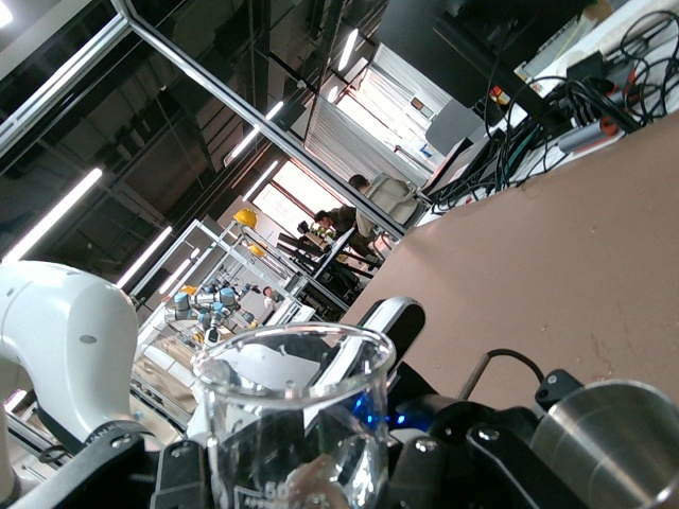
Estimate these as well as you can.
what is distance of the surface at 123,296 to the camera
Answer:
~48.1cm
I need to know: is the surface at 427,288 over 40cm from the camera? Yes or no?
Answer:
yes
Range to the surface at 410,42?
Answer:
~100.3cm
